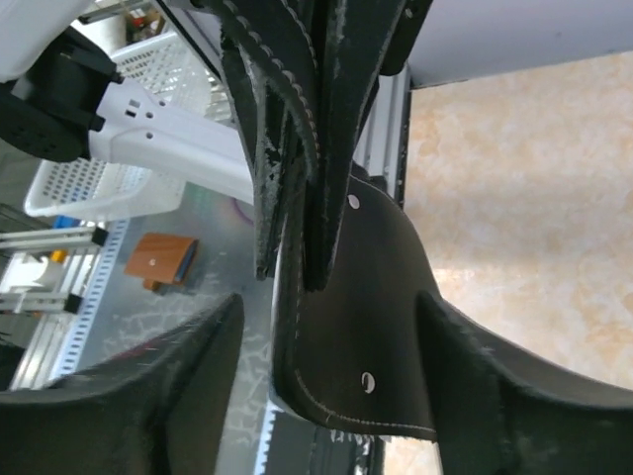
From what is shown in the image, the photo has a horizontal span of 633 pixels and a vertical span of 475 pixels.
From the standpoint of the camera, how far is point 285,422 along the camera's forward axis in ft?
1.581

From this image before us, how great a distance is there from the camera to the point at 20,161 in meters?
2.727

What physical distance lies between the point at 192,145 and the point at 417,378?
30.5 centimetres

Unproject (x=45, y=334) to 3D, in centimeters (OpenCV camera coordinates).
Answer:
(-44.1, 15.9, 71.6)

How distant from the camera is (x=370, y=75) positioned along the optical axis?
0.089 meters

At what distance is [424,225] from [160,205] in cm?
42.6

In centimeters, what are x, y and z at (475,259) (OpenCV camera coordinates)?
(18.1, 2.5, 47.7)

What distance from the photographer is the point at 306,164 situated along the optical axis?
9.2 cm

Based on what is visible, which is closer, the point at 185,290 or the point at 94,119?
the point at 94,119

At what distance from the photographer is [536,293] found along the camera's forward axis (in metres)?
0.433

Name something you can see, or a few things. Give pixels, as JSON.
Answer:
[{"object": "card holder", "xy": [357, 297]}]

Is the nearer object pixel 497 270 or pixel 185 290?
pixel 497 270

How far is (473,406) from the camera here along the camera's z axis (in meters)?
0.079

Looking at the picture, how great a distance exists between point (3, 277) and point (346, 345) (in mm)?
942

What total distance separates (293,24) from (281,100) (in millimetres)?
15

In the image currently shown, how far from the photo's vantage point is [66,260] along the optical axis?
0.782 metres

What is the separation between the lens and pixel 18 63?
0.300 meters
